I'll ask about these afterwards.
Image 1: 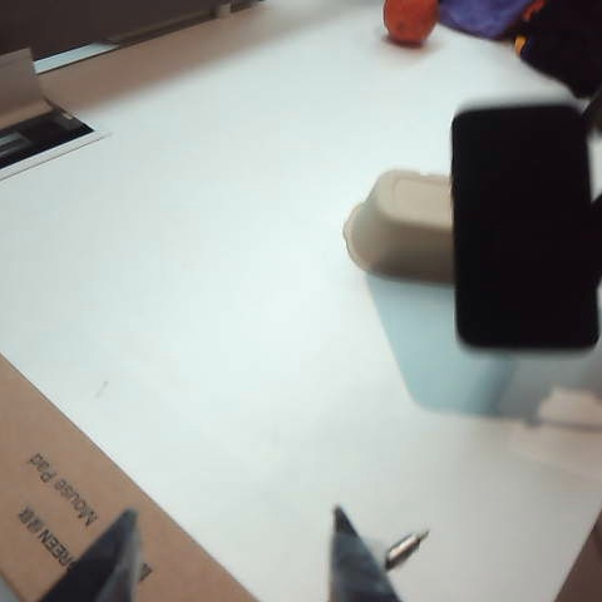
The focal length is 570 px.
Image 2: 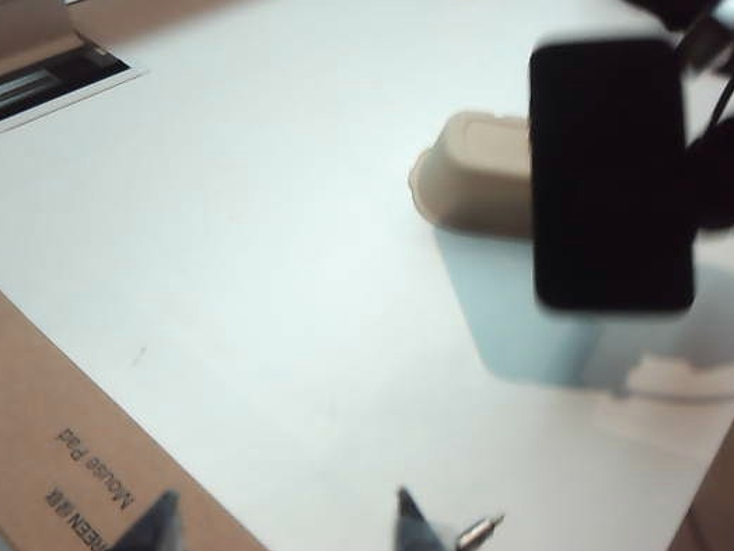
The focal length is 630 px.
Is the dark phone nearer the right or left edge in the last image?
right
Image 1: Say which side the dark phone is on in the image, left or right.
right
